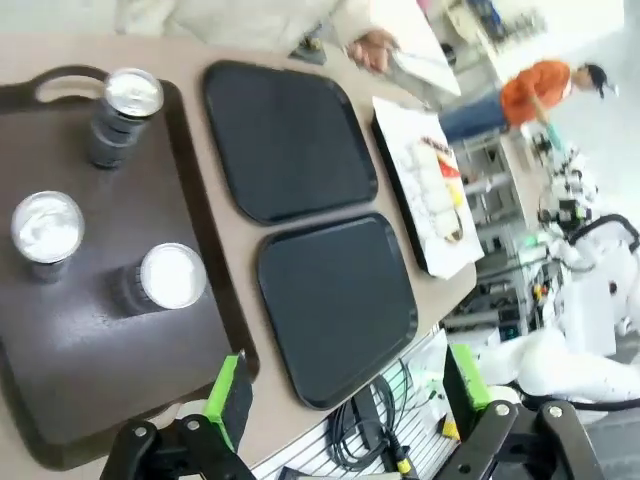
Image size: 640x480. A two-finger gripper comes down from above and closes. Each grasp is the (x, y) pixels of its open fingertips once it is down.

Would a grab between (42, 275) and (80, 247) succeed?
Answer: No

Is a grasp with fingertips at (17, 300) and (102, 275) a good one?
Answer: No

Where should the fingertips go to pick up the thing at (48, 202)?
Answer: [[2, 230], [89, 242]]

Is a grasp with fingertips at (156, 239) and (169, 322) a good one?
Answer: Yes

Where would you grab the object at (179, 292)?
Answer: [[147, 240], [178, 320]]

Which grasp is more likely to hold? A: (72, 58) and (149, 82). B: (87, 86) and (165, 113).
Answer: B

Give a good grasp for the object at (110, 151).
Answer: [[90, 92], [158, 127]]

